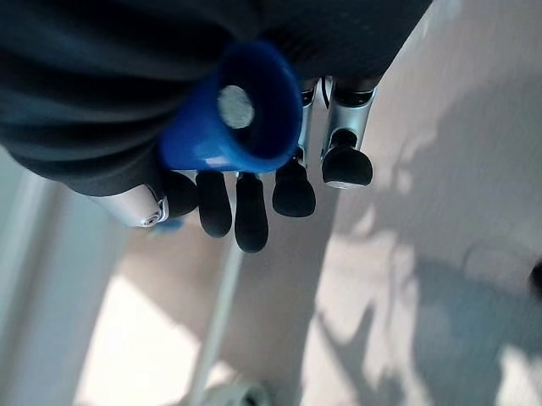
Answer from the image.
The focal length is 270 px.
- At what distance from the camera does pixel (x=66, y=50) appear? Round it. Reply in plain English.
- Depth: 0.04 m.
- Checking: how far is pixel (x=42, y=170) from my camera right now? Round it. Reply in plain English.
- Approximately 0.06 m.
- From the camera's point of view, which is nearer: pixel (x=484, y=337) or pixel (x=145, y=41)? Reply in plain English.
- It's pixel (x=145, y=41).
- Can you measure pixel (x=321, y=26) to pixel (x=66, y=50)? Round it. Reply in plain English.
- I'd say 0.06 m.
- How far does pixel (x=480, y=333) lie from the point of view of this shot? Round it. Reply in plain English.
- 0.43 m, roughly.
